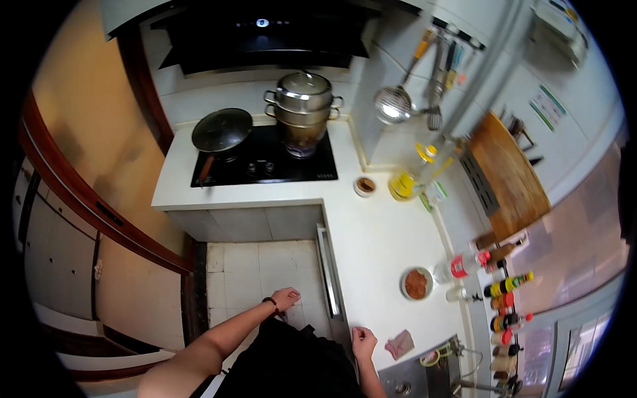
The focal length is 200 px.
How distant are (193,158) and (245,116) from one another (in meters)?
0.380

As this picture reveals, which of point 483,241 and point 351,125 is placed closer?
point 483,241

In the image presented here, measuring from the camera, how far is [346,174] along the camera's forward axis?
1.035 metres

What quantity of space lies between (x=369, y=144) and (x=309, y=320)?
126.1cm

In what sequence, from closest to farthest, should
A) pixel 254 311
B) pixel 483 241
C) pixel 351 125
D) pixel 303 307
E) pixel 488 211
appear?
pixel 254 311 < pixel 488 211 < pixel 483 241 < pixel 351 125 < pixel 303 307

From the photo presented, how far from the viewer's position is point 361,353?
0.479 meters

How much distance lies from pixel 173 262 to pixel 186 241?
0.642 feet

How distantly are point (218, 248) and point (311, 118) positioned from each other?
4.226 feet

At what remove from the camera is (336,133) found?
116.9cm

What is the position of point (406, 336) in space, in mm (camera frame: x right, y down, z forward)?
(348, 595, 649)

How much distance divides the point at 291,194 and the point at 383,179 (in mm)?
473

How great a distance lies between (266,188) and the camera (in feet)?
3.092

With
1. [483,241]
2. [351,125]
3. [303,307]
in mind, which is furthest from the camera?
[303,307]

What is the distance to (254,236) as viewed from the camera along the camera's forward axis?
1.375 m

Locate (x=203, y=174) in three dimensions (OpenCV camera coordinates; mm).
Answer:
(-492, -84, 733)

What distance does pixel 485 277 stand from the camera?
651mm

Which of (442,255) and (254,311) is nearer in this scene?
(254,311)

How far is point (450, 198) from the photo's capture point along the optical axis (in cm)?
85.9

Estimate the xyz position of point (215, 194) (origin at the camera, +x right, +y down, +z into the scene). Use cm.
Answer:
(-51.8, 0.1, 88.3)

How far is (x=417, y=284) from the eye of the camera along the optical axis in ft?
2.410

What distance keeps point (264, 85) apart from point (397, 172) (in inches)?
34.37

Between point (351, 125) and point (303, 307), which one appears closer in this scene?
point (351, 125)

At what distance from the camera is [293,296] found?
60.4 centimetres
